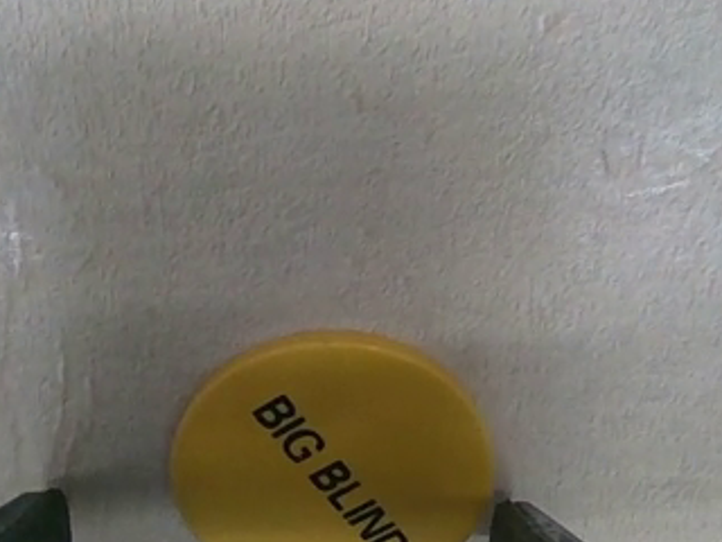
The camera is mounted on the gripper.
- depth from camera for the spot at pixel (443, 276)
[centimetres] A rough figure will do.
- 13 centimetres
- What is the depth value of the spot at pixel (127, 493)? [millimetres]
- 149 millimetres
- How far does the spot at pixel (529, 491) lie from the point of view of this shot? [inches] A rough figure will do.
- 6 inches
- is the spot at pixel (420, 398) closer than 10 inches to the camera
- yep
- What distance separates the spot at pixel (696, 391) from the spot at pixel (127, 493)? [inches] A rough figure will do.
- 3 inches
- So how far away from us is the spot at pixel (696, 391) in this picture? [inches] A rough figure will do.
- 6 inches
